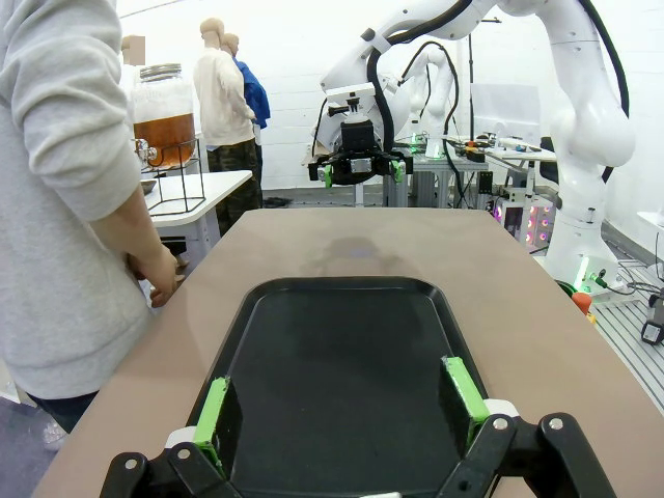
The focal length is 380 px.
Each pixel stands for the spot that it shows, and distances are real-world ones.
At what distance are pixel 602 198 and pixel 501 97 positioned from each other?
72.22 inches

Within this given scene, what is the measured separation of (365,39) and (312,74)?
10.834 feet

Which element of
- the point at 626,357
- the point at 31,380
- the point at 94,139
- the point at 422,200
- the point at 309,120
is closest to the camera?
the point at 94,139

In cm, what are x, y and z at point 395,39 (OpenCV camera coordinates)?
(10.9, -38.9, 59.8)

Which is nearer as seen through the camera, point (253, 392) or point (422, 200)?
point (253, 392)

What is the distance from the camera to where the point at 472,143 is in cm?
251.0

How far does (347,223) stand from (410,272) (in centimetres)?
24.3

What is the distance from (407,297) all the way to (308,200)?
3.603 meters

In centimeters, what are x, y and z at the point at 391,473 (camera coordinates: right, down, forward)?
(4.4, 17.3, 26.1)

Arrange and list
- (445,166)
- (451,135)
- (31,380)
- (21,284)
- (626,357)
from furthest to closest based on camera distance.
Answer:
(451,135) → (445,166) → (626,357) → (31,380) → (21,284)

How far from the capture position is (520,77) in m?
3.416

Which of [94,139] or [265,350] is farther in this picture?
[265,350]

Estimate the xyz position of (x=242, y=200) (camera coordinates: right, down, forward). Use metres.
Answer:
(-0.551, -0.321, 2.162)

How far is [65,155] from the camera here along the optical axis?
0.271 meters

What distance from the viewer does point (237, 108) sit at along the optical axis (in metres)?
1.964

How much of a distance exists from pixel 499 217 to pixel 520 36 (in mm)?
2360

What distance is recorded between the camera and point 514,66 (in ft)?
11.081

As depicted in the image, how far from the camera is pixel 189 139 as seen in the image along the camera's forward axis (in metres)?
0.853

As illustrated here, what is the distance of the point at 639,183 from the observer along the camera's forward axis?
223.3 centimetres

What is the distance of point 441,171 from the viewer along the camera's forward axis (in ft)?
7.506

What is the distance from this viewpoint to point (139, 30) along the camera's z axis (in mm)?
3227

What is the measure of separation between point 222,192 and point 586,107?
0.919 m

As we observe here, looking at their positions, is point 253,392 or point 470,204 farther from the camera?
point 470,204
